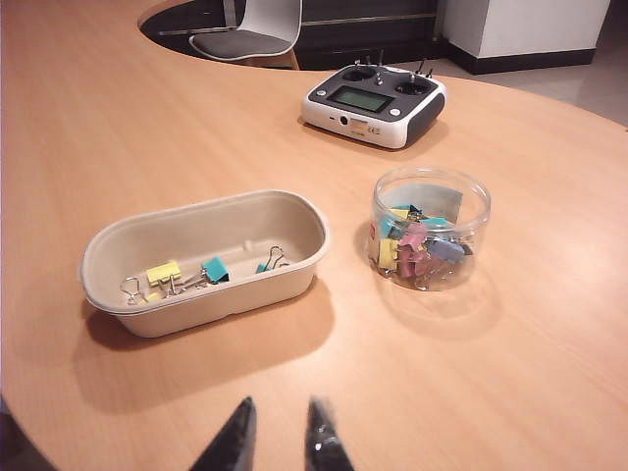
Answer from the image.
**How much distance separates the camera from the red-and-white label seen at (373, 233)? Measure in cm.**
It's 38.9 cm away.

**What's the depth of the surface at (336, 127) in this frame? Measure in cm.**
The camera is 60.5 cm from the surface at (336, 127).

**Is the surface at (527, 436) further away from the camera than the surface at (413, 125)? Yes or no?**
no

**the camera and the surface at (402, 16) less than 450 cm apart? Yes or no?**
yes

